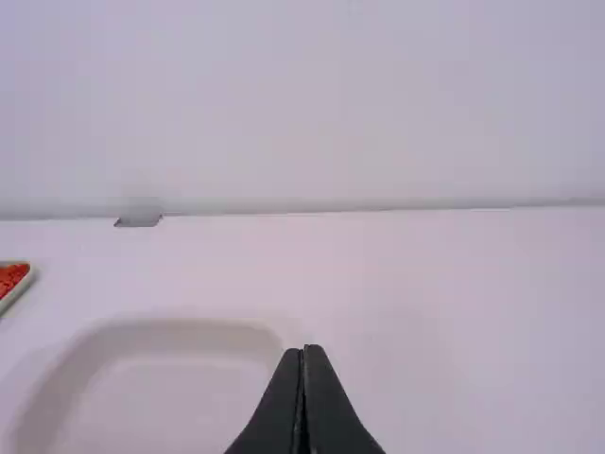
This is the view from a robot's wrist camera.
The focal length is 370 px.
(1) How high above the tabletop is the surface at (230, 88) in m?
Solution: 0.183 m
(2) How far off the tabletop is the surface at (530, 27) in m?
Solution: 0.252 m
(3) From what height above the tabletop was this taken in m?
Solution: 0.271 m
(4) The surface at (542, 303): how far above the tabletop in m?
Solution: 0.000 m
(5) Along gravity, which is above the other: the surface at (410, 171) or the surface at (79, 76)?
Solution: The surface at (79, 76)
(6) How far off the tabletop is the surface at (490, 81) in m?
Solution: 0.186 m
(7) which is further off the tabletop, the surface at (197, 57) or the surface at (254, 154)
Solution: The surface at (197, 57)
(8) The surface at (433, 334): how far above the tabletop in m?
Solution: 0.000 m
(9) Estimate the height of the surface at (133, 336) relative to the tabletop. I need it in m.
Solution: 0.023 m
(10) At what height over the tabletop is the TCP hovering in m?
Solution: 0.192 m
